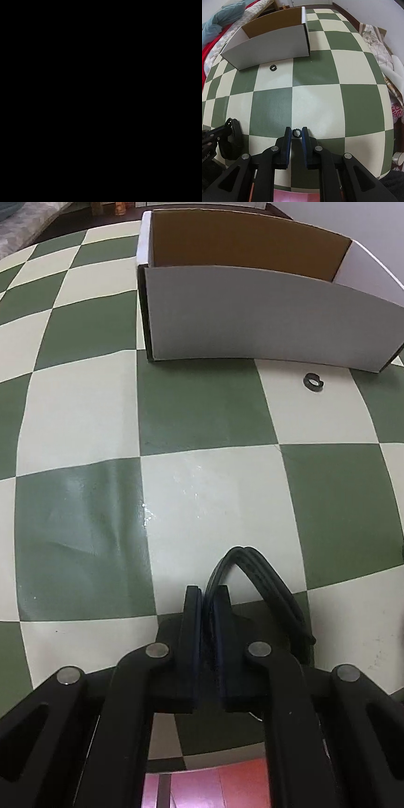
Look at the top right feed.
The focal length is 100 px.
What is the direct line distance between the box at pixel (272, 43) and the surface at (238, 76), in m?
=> 0.12 m
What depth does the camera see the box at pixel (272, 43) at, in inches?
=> 5 in
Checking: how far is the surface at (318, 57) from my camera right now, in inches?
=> 7 in
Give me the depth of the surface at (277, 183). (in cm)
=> 10 cm
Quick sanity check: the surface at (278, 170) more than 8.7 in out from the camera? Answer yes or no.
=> No
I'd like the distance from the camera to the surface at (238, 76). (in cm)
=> 19 cm
